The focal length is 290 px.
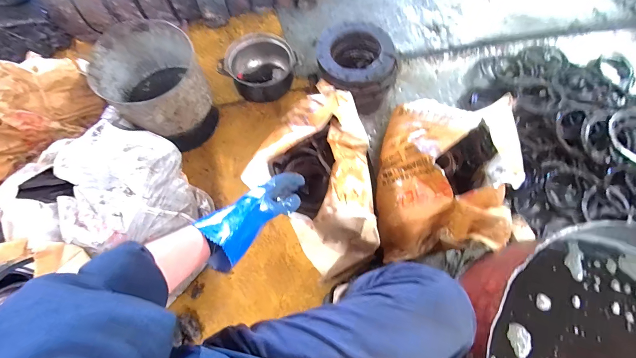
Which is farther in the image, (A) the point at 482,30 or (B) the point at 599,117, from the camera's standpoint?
(A) the point at 482,30

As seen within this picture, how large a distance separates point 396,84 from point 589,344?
2.723 ft

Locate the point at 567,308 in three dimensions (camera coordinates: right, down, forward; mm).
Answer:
(455, 237, 533)

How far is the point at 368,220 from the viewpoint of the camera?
60.5cm

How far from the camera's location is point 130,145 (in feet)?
2.495

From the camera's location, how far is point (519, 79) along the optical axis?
1013mm

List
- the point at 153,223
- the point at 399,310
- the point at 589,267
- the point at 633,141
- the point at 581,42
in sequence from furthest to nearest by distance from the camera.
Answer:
the point at 581,42, the point at 633,141, the point at 153,223, the point at 589,267, the point at 399,310

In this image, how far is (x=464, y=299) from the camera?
0.405 metres

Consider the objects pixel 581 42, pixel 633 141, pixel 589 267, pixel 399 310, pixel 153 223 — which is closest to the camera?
pixel 399 310

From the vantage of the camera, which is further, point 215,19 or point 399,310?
point 215,19

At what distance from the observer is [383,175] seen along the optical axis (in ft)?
2.684

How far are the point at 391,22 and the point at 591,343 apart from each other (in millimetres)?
1124

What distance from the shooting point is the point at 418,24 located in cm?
115.0

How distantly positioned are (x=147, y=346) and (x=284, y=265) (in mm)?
637

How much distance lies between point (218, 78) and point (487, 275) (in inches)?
40.63

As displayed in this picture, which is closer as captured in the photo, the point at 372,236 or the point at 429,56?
the point at 372,236

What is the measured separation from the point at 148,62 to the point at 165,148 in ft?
0.855

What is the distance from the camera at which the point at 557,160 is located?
869 millimetres

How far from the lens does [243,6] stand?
1055 millimetres

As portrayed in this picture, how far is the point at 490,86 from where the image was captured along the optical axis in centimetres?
101.4

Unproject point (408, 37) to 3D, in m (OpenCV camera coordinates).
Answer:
(0.347, -0.545, 1.126)

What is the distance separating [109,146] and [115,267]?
0.525 m

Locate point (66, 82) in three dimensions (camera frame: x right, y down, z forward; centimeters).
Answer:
(-60.4, -23.3, 70.2)
